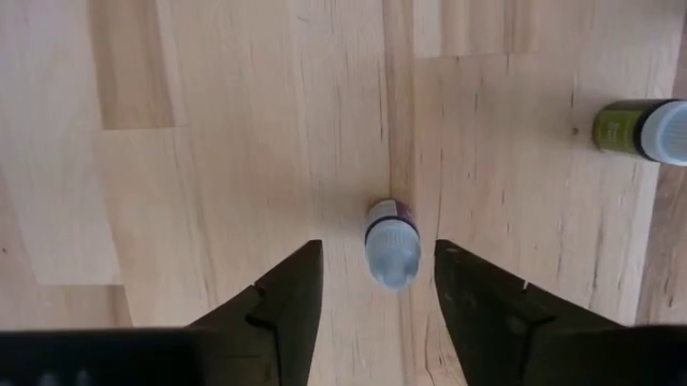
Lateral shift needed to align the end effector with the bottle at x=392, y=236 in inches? Right by 0.1 inches.
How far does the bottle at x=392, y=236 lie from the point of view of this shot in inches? Roughly 4.2 inches.
